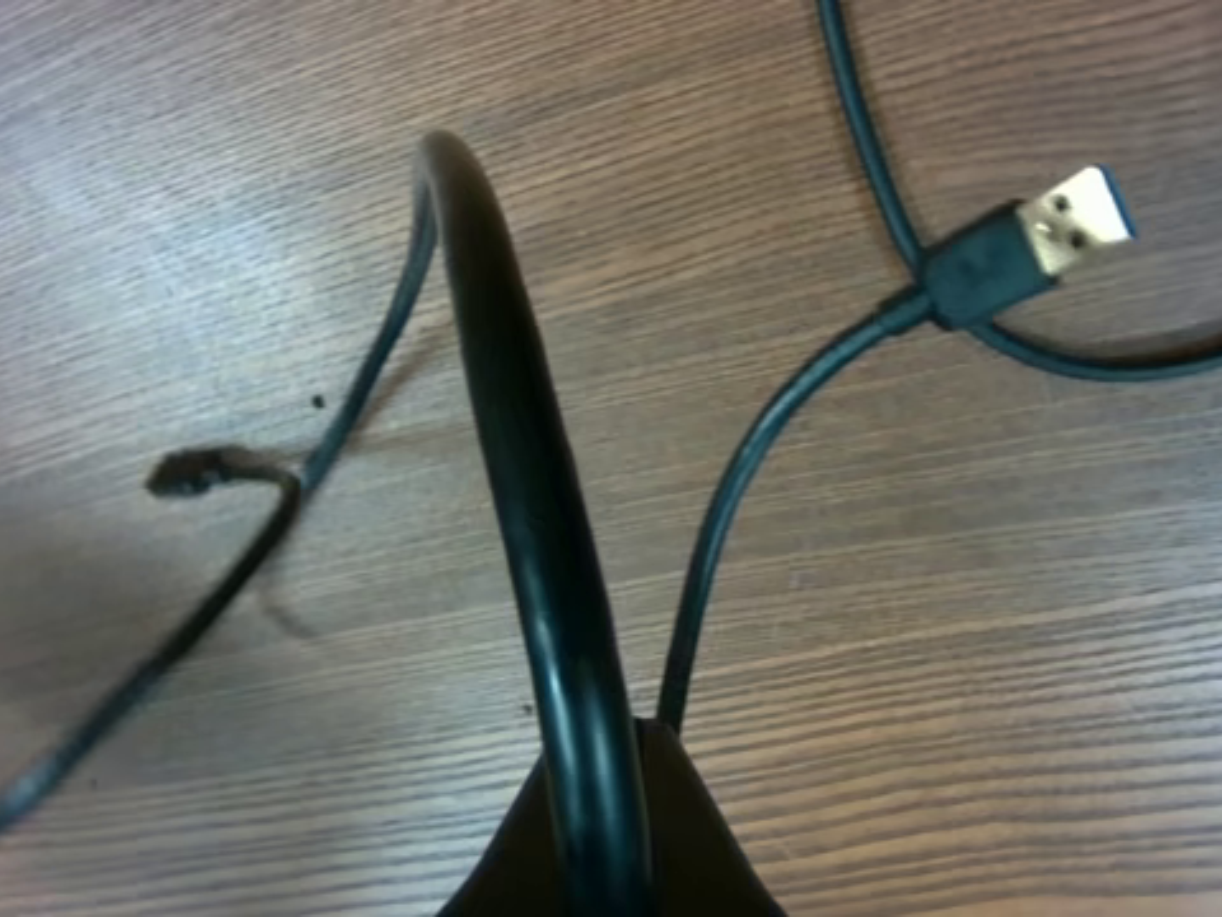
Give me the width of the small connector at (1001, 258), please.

2.4 cm

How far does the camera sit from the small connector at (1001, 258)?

21.2 cm

